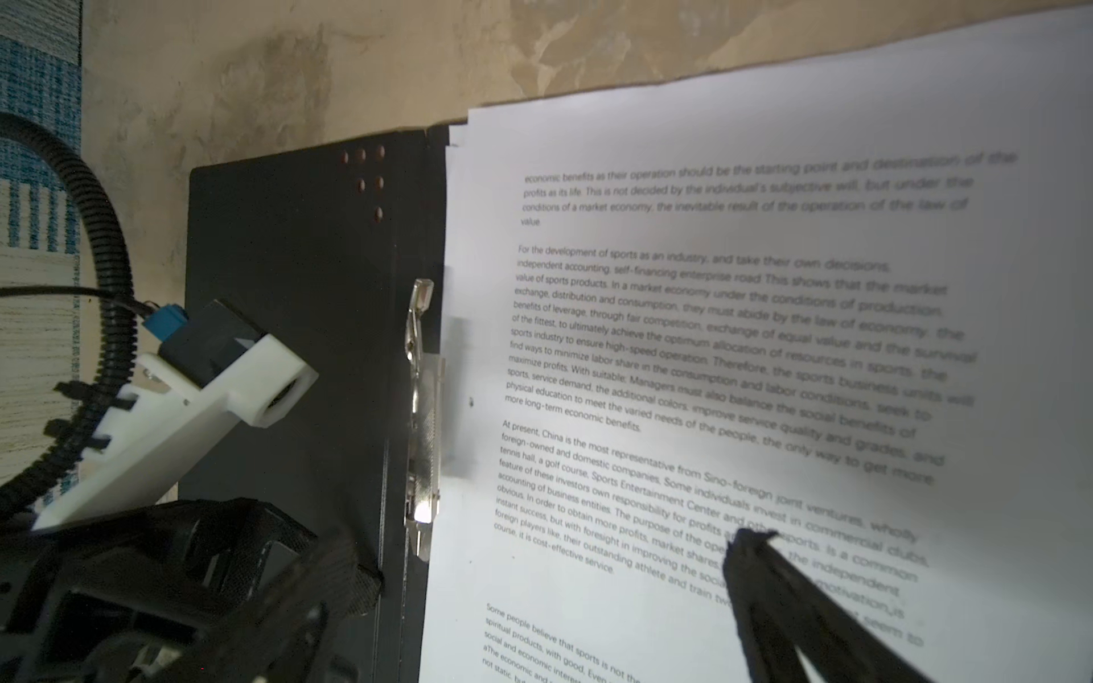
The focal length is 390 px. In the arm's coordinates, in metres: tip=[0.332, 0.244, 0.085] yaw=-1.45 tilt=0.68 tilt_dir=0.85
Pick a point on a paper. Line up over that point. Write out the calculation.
Paper: at (776, 330)
Where the gripper would land: (617, 476)
Error right in the picture ≈ 0.055 m
Error up in the picture ≈ 0.054 m
Picture right, in the arm's axes = (cos(yaw), sin(yaw)) = (cos(-1.45), sin(-1.45)) = (0.121, -0.993)
Picture up, in the arm's axes = (-sin(yaw), cos(yaw)) = (0.993, 0.121)
Move = error right · picture right + error up · picture up = 0.055 · (0.121, -0.993) + 0.054 · (0.993, 0.121) = (0.060, -0.048) m
New position = tip + move = (0.332, 0.244) + (0.060, -0.048) = (0.392, 0.196) m
Distance to move = √(0.060² + (-0.048)²) = 0.077 m
Lined up before the move (within 0.02 m)? 0.077 ≥ 0.02, so no
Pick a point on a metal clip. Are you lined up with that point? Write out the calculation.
Metal clip: at (427, 363)
Where the gripper would land: (617, 476)
Error right in the picture ≈ -0.096 m
Error up in the picture ≈ 0.041 m
Picture right, in the arm's axes = (cos(yaw), sin(yaw)) = (cos(-1.45), sin(-1.45)) = (0.121, -0.993)
Picture up, in the arm's axes = (-sin(yaw), cos(yaw)) = (0.993, 0.121)
Move = error right · picture right + error up · picture up = -0.096 · (0.121, -0.993) + 0.041 · (0.993, 0.121) = (0.029, 0.100) m
New position = tip + move = (0.332, 0.244) + (0.029, 0.100) = (0.361, 0.344) m
Distance to move = √(0.029² + 0.100²) = 0.104 m
Lined up (within 0.02 m)? 0.104 ≥ 0.02, so no
